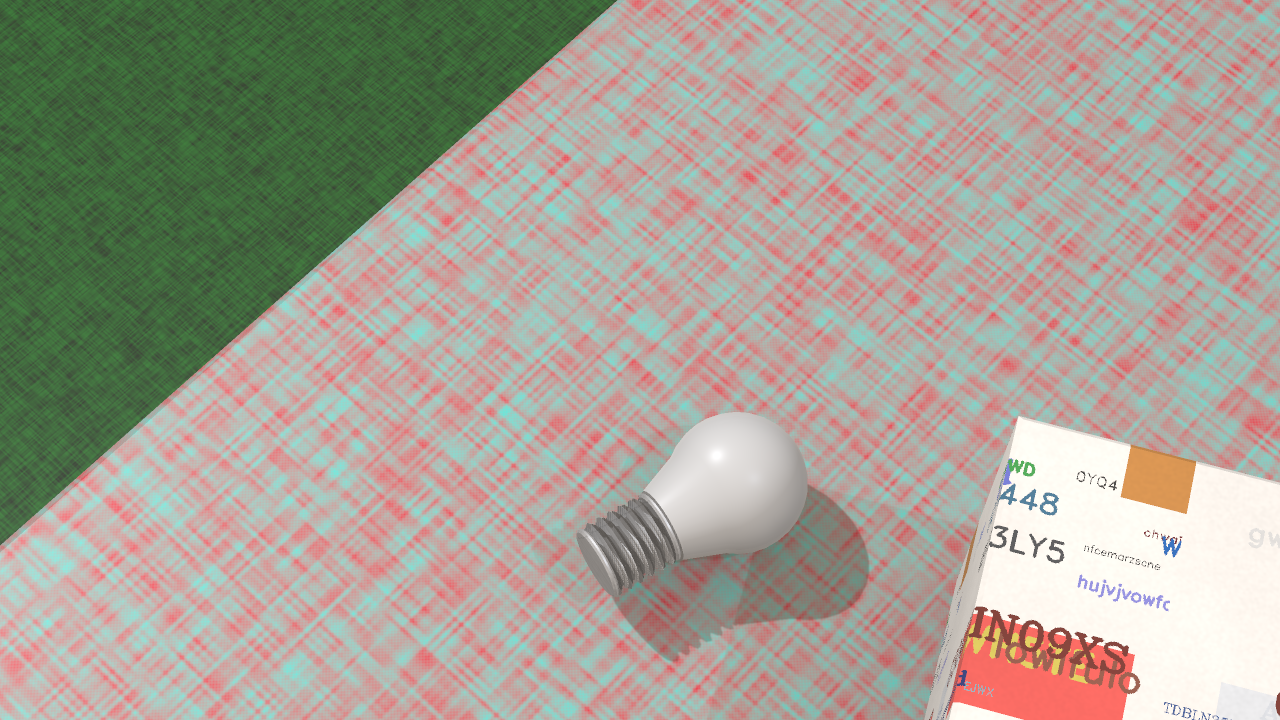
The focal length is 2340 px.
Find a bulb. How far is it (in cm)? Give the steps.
Location: (703, 502)
Opposite edges: (576, 536), (803, 460)
Size in pixels = sqrt((803 - 576)^2 + (536 - 460)^2) = 239 px
Real size ≈ 4.2 cm
Depth = focal length * real size / size in pixels = 2340 * 4.2 / 239 = 41.1 cm
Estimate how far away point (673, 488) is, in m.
0.410
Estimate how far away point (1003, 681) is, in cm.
34.2
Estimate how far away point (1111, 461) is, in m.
0.358
